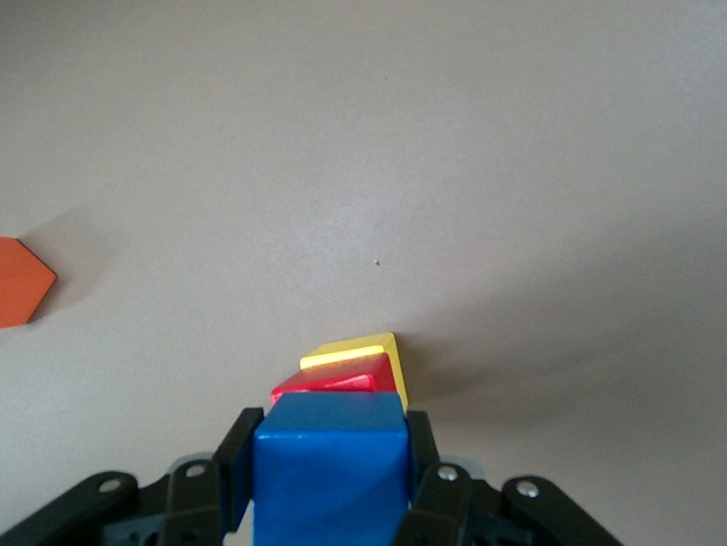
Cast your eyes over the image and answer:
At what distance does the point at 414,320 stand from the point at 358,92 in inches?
6.04

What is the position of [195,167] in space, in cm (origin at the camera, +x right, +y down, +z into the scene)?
(-12.1, -7.6, 31.2)

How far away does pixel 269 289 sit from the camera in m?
0.30

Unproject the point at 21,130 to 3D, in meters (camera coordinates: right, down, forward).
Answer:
(-0.269, -0.112, 0.339)

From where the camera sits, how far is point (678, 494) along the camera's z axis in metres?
0.26

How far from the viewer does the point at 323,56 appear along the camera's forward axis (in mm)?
292

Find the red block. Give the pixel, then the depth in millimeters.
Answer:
[337, 380], 189 millimeters

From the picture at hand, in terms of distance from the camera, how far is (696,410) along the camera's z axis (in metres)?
0.25

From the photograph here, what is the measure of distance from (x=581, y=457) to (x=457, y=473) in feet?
0.65

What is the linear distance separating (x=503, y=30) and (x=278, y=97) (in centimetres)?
15.1

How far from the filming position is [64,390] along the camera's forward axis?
0.34m

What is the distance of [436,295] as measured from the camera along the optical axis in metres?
0.28

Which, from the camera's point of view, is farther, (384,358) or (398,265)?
(398,265)

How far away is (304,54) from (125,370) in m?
0.26

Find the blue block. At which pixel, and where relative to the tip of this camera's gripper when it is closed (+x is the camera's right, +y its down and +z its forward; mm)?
(331,472), offset (0, 1, -28)

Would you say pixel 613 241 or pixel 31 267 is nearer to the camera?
pixel 613 241

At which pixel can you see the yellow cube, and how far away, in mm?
(360, 347), 254 mm

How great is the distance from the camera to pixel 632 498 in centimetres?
26.1

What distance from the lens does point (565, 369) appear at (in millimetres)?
268

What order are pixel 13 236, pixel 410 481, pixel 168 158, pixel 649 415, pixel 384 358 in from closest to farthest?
pixel 410 481, pixel 384 358, pixel 649 415, pixel 168 158, pixel 13 236
